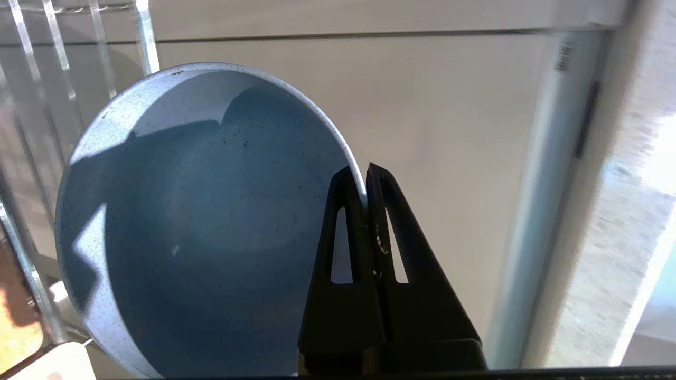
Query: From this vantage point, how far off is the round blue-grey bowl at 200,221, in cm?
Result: 17.9 centimeters, roughly.
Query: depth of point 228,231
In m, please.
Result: 0.181 meters from the camera.
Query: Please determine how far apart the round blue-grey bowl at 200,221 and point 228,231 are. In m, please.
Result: 0.015 meters
